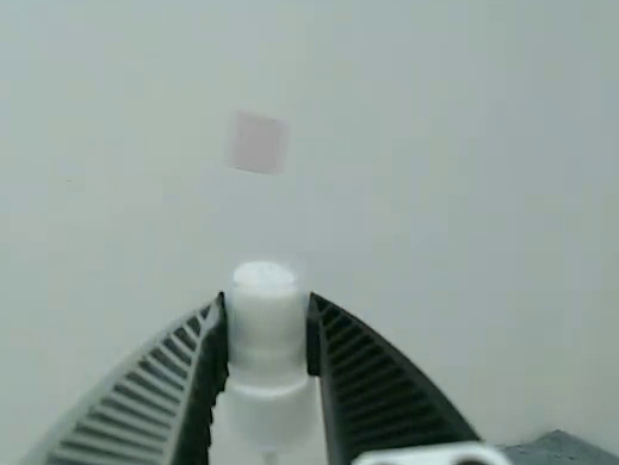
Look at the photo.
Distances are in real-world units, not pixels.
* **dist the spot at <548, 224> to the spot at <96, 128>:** 58.7 cm.
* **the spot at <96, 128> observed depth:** 48.4 cm.
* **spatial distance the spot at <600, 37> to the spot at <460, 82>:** 24.4 cm.
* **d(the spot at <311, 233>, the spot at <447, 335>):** 23.6 cm.
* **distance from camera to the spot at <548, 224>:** 74.4 cm.
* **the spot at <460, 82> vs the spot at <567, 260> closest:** The spot at <460, 82>.
